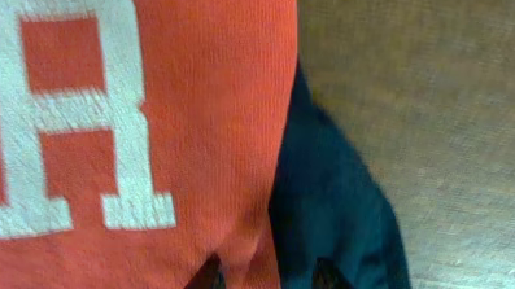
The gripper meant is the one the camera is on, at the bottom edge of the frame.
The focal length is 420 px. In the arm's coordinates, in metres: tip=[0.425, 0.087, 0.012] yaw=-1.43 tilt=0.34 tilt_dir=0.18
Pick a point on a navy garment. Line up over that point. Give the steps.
Navy garment: pixel (330, 209)
Where the gripper would land: (268, 273)
Offset right in the picture ≈ 0.015 m
Offset up in the picture ≈ 0.013 m
Picture right, in the arm's axes = (cos(yaw), sin(yaw)) = (cos(-1.43), sin(-1.43)) = (0.140, -0.990)
Picture up, in the arm's axes = (-sin(yaw), cos(yaw)) = (0.990, 0.140)
Move = offset right × picture right + offset up × picture up = 0.015 × (0.140, -0.990) + 0.013 × (0.990, 0.140) = (0.015, -0.013) m
Target = tip + move = (0.425, 0.087) + (0.015, -0.013) = (0.440, 0.074) m
Length of the move = √(0.015² + (-0.013)²) = 0.01985 m
Lined up already (within 0.02 m)? 0.01985 < 0.02, so yes
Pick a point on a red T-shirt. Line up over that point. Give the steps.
Red T-shirt: pixel (77, 22)
Where the gripper would land: (268, 273)
Offset right in the picture ≈ -0.037 m
Offset up in the picture ≈ 0.056 m
Picture right, in the arm's axes = (cos(yaw), sin(yaw)) = (cos(-1.43), sin(-1.43)) = (0.140, -0.990)
Picture up, in the arm's axes = (-sin(yaw), cos(yaw)) = (0.990, 0.140)
Move = offset right × picture right + offset up × picture up = -0.037 × (0.140, -0.990) + 0.056 × (0.990, 0.140) = (0.050, 0.044) m
Target = tip + move = (0.425, 0.087) + (0.050, 0.044) = (0.475, 0.131) m
Length of the move = √(0.050² + 0.044²) = 0.067 m
Lined up already (within 0.02 m)? 0.067 ≥ 0.02, so no
